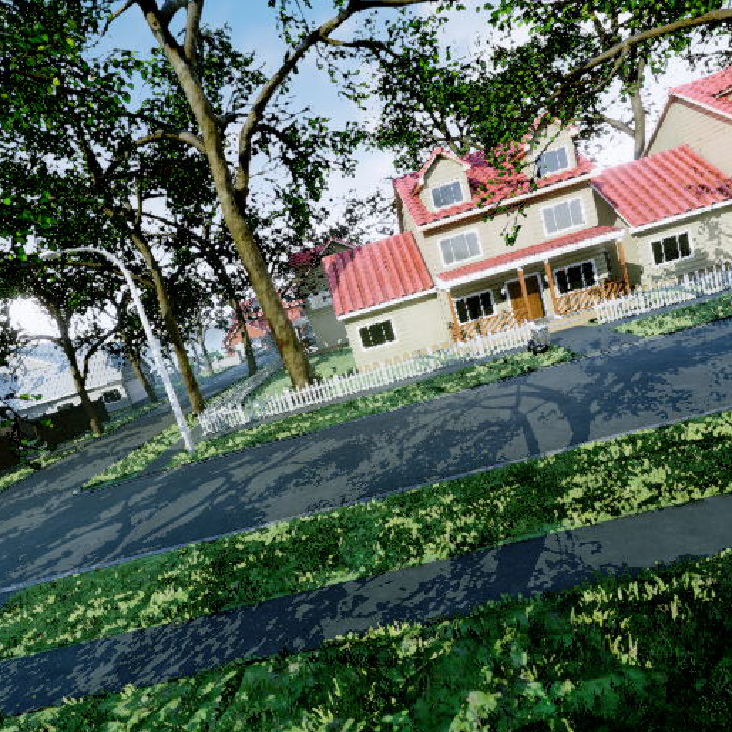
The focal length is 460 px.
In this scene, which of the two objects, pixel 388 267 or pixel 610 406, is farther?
pixel 388 267

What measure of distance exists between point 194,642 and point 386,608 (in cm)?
282

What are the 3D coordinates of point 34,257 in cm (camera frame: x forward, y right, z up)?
(542, -411, 134)

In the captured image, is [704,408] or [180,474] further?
[180,474]

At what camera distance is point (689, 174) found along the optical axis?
81.0 feet

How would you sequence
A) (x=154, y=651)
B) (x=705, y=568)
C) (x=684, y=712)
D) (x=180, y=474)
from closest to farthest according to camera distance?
(x=684, y=712) → (x=705, y=568) → (x=154, y=651) → (x=180, y=474)

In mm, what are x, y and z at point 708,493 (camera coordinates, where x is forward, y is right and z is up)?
(6608, 4718, -1783)

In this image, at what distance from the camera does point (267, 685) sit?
5004 millimetres

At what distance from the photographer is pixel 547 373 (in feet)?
50.6

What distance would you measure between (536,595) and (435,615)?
1219 mm

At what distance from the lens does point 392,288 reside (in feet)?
79.2

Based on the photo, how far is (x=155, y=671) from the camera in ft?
19.0

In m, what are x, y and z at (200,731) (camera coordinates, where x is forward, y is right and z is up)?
(4.64, -1.80, -3.95)

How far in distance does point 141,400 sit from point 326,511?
138ft

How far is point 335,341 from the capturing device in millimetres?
42058

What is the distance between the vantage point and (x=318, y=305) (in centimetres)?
4161

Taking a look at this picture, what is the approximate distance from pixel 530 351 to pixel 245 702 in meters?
16.1

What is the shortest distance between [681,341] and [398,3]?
1700 cm

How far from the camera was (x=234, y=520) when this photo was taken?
10.4 meters

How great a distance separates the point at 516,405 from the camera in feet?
43.0

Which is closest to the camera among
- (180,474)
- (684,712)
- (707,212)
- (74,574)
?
(684,712)

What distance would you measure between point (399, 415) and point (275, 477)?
16.0 feet

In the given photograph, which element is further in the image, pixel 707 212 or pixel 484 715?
pixel 707 212
